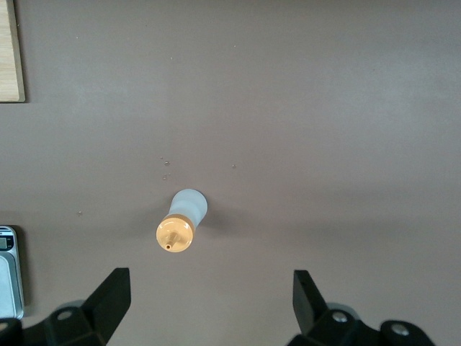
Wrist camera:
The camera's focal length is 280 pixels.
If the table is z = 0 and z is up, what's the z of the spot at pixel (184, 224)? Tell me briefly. It's 16.0 cm up.
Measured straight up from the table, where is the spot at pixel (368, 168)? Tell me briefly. Its height is 0.0 cm.
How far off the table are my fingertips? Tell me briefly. The tips are 38.9 cm up.
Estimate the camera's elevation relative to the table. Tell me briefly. The camera is at 54.1 cm.
